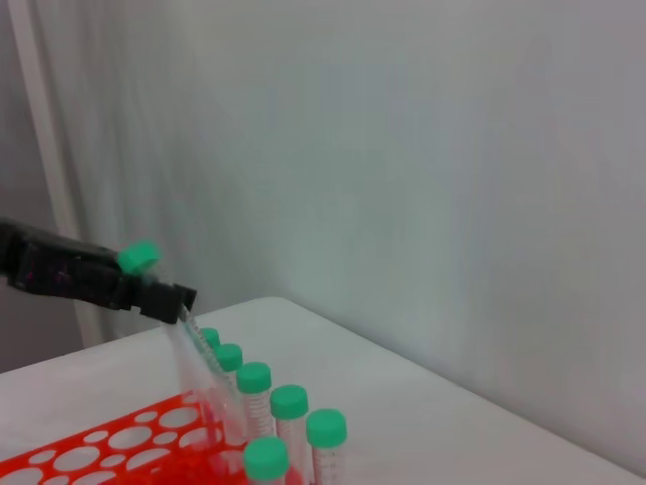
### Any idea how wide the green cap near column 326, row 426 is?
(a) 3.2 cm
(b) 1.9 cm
(b)

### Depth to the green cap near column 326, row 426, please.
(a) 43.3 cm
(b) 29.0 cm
(b)

